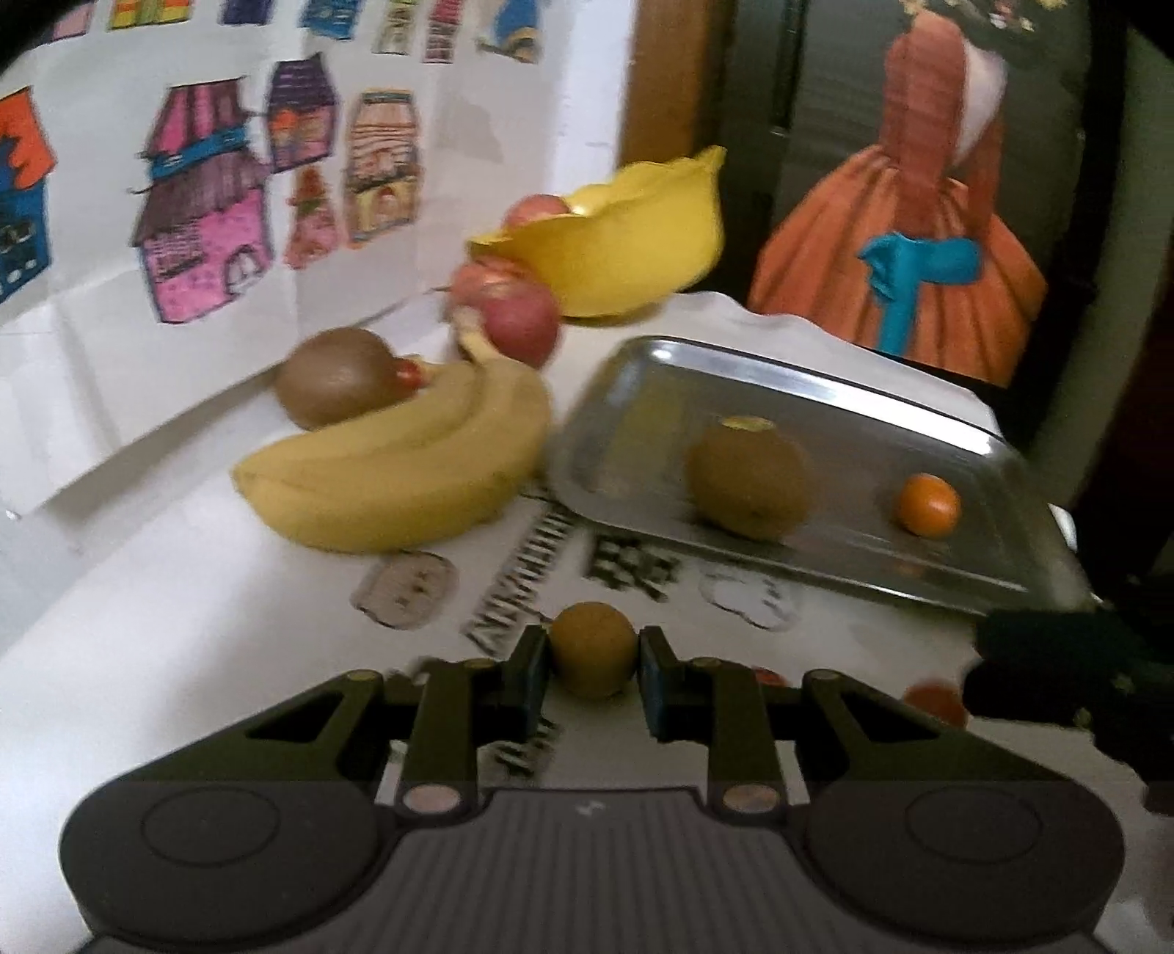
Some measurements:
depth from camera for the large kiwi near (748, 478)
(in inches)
About 7.7 inches.
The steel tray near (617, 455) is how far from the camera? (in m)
Maybe 0.269 meters.
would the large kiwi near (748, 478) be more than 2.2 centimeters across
yep
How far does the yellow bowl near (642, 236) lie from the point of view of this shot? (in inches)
Somewhere near 13.6 inches.
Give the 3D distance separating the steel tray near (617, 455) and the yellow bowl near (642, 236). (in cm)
I get 18.2 centimeters.
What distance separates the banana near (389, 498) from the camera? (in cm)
18.6 centimeters from the camera.
